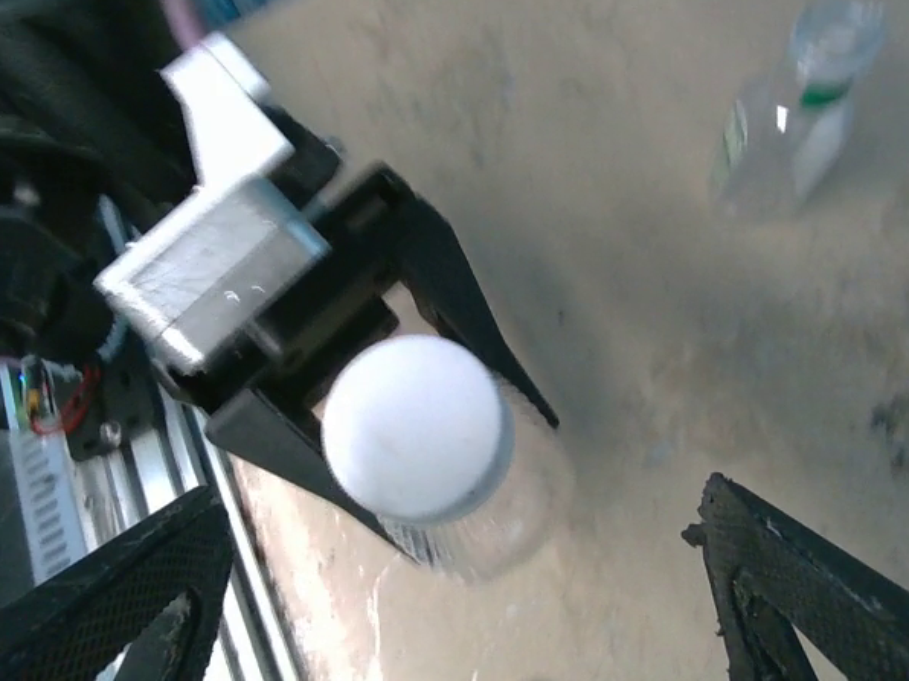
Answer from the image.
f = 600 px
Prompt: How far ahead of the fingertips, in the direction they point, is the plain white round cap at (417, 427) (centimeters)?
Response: 2.7

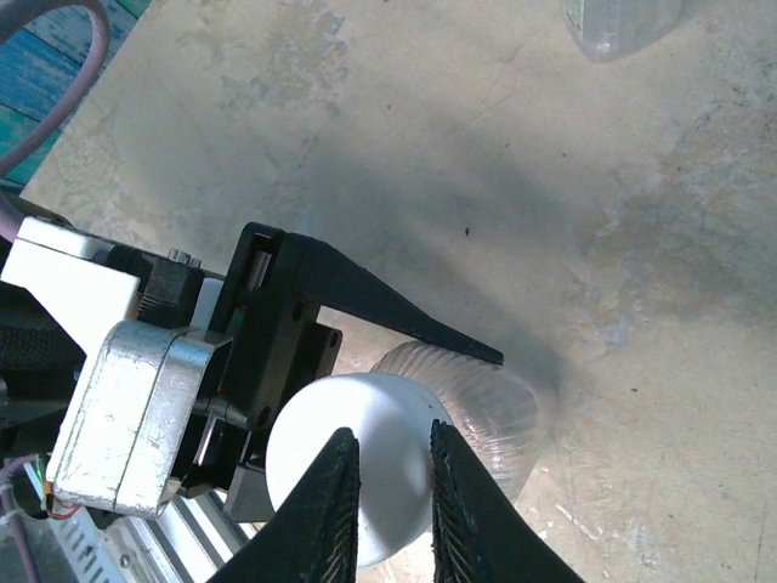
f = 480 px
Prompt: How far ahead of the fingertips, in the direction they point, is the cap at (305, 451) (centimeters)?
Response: 0.6

